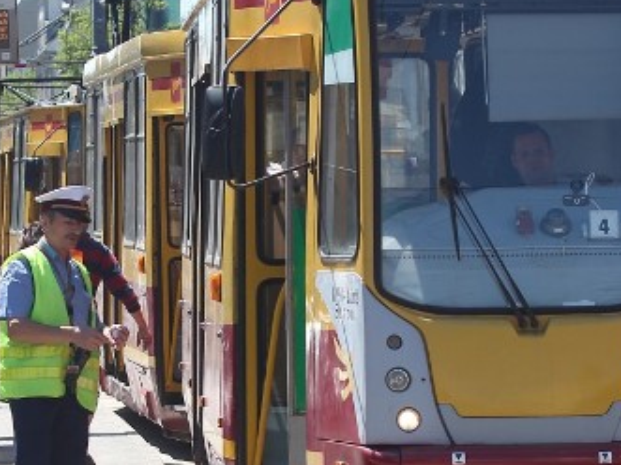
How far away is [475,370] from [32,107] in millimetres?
21757

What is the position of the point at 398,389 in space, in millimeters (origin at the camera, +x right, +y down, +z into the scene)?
(363, 645, 10438)

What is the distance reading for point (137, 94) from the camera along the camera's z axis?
20.4 metres

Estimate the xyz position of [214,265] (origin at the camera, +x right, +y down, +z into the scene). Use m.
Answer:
(-0.49, 0.17, 12.93)

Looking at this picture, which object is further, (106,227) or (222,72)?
(106,227)

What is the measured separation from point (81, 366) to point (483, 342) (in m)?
2.25

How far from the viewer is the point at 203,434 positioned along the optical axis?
1403cm

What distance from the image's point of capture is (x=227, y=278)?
12.1 meters

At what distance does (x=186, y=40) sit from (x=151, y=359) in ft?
13.8

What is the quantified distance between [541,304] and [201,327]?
3676 millimetres

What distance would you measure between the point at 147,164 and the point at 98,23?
28.8 meters

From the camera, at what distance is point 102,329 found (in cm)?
1196

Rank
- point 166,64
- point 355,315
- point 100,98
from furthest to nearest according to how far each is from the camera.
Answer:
point 100,98, point 166,64, point 355,315

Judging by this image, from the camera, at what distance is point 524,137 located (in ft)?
35.3

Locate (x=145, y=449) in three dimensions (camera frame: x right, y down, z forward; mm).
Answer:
(-1323, 1737, 20294)

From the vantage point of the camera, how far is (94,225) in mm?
23025

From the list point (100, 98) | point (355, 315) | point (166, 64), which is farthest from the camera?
point (100, 98)

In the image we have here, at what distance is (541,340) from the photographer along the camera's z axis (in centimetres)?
1048

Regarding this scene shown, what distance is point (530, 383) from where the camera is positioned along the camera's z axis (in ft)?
34.3

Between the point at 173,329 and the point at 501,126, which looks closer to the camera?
the point at 501,126

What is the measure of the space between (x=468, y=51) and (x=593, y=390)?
1.54m

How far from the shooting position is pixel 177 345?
1917 centimetres
